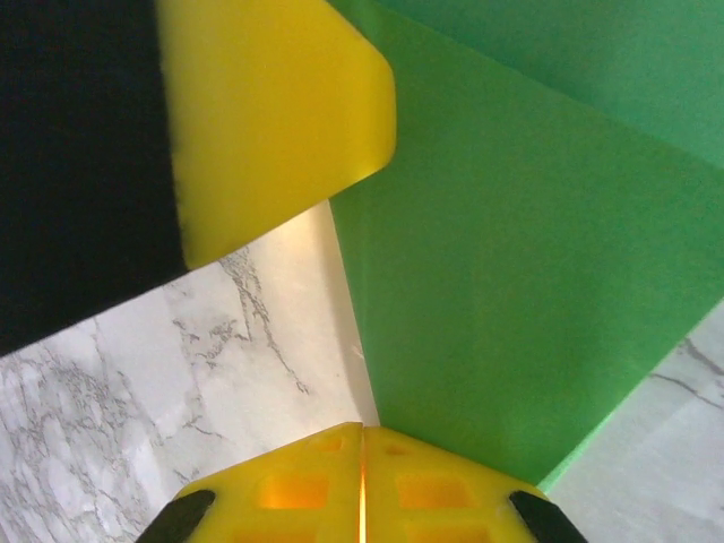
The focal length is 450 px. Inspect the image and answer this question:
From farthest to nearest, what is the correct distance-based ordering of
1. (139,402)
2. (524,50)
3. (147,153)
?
(139,402) → (524,50) → (147,153)

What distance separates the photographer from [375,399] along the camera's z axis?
89 millimetres

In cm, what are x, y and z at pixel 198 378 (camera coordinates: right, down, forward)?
(-4.7, 3.0, 12.8)

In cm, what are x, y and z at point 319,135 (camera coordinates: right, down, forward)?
(-0.5, -1.7, 5.4)

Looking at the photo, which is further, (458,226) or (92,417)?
(92,417)

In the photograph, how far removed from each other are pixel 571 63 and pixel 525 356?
0.043 m

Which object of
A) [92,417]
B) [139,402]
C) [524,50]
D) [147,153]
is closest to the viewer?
[147,153]

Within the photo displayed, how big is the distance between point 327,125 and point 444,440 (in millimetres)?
58

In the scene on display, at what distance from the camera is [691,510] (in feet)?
0.210

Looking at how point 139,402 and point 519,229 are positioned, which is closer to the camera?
point 519,229

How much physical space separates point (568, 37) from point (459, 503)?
0.228 feet

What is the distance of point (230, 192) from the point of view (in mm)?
45

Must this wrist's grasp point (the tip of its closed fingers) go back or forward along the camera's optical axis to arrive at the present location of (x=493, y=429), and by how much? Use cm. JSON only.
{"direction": "back", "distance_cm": 1.8}

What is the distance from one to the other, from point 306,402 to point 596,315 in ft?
0.218

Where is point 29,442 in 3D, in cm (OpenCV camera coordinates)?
(-15.6, 7.9, 20.8)

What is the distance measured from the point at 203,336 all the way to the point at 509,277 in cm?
8.9

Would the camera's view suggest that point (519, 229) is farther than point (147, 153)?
Yes

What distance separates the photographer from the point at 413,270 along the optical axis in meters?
0.078

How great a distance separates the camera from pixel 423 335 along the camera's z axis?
79 mm

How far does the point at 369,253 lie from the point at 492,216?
0.024m

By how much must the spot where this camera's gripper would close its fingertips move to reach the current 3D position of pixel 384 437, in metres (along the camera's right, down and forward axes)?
(0.004, -0.006, -0.011)

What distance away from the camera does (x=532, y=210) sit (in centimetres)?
6.6

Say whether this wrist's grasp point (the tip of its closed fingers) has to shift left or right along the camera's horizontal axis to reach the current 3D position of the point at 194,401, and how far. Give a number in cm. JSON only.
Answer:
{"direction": "left", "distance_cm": 5.0}

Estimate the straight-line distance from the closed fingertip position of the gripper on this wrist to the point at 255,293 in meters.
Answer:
0.045

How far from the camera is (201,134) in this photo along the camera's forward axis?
0.137 ft

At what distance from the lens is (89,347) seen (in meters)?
0.164

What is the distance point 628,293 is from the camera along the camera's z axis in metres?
0.062
